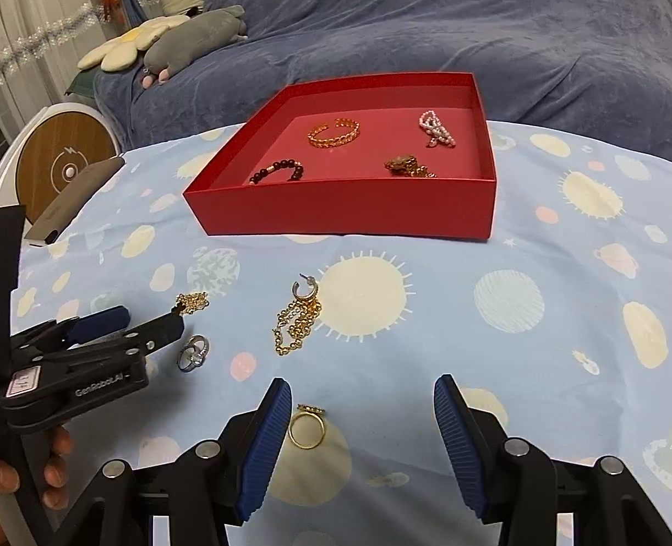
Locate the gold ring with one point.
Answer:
[307,427]

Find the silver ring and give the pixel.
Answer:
(194, 354)

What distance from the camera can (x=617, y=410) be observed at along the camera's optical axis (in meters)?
0.125

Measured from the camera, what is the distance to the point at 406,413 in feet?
0.524

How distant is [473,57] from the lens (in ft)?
1.988

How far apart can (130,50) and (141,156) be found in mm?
924

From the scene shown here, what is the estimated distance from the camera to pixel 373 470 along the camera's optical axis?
0.471 ft

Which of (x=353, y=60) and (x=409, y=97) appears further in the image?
(x=353, y=60)

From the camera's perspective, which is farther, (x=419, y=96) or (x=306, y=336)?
(x=419, y=96)

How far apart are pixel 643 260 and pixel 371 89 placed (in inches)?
13.75

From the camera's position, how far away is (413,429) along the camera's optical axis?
0.503ft

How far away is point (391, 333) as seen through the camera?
0.193m

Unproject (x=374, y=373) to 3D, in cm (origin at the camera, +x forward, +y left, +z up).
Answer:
(17.9, -2.1, -5.5)

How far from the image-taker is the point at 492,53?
0.590m

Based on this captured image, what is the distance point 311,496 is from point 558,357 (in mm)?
153

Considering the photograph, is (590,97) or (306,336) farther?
(590,97)

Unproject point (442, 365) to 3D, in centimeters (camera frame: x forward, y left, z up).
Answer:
(17.3, -5.8, -5.0)

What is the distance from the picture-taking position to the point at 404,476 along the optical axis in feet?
0.454

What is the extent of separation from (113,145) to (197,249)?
116.1cm
